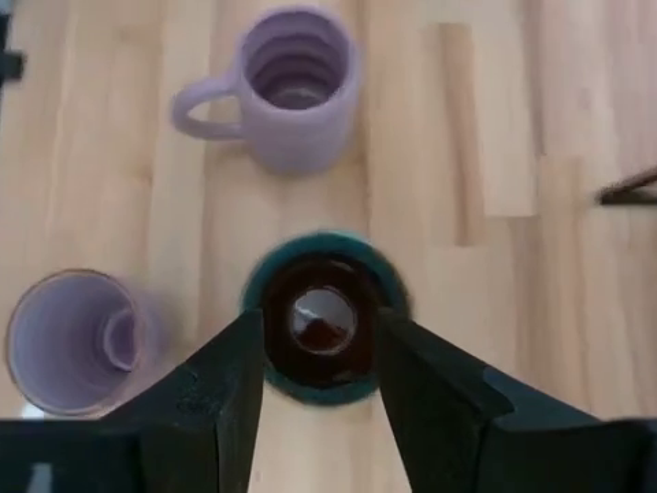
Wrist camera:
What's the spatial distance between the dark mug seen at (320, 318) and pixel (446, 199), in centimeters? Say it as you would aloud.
Fifteen centimetres
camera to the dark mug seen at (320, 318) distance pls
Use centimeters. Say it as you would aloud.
Thirty-two centimetres
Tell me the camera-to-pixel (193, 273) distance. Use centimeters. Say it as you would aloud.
Thirty-six centimetres
